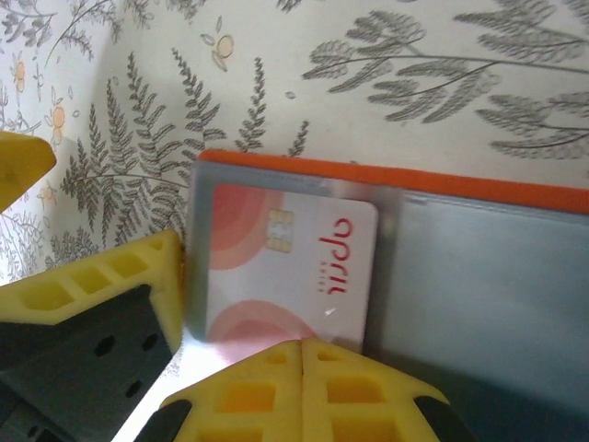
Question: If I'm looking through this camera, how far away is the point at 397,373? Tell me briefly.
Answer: Estimated at 0.071m.

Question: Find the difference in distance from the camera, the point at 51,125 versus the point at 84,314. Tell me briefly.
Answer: I'd say 0.109m.

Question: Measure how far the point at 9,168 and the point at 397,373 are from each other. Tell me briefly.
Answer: Somewhere around 0.188m.

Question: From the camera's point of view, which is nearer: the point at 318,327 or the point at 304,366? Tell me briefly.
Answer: Going with the point at 304,366.

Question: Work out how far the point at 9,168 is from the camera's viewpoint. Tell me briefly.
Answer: It's roughly 0.165m from the lens.

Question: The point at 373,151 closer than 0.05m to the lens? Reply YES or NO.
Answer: NO

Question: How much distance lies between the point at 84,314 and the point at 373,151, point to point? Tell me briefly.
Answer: Best guess: 0.084m.

